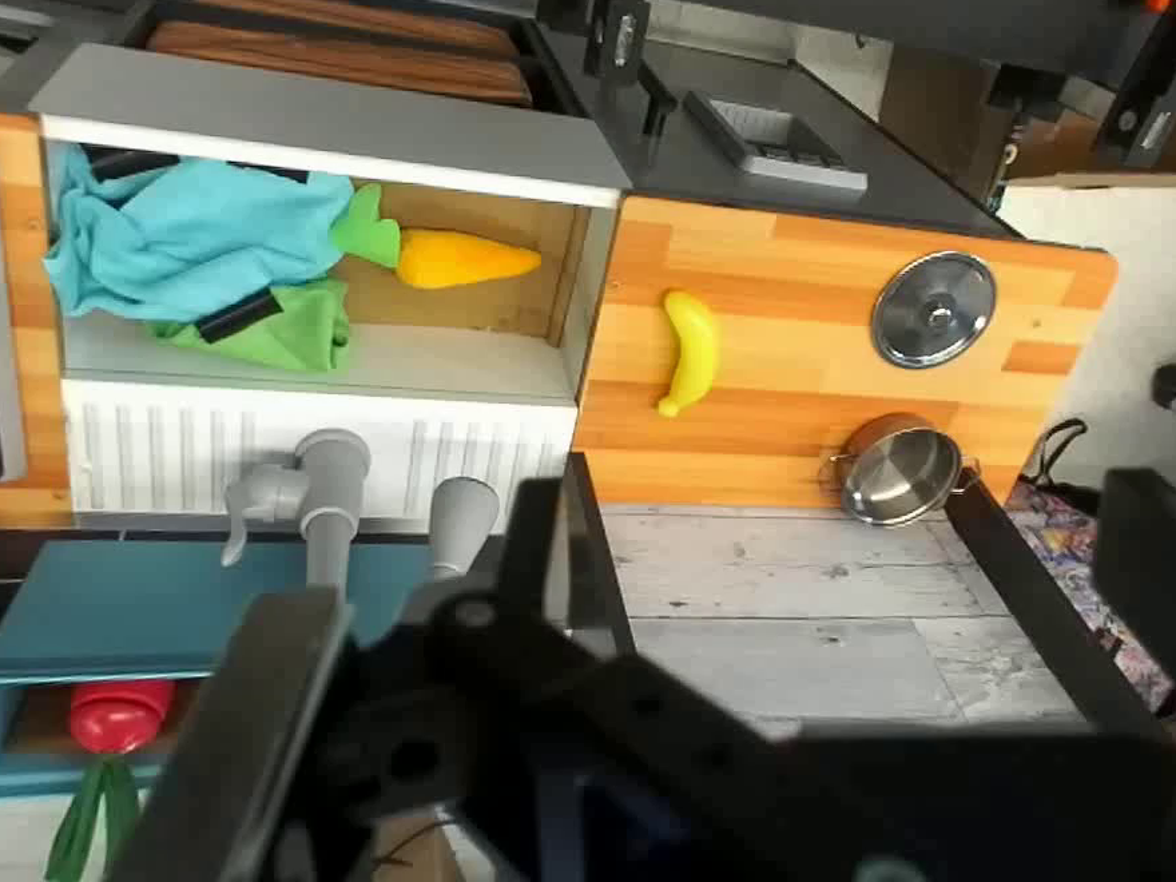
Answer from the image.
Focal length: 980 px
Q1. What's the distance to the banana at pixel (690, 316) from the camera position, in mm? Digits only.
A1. 654

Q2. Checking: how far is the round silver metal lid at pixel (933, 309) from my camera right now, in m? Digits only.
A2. 0.710

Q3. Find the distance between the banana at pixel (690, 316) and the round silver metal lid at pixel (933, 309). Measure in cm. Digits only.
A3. 18.6

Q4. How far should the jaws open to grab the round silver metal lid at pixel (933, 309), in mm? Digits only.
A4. 95

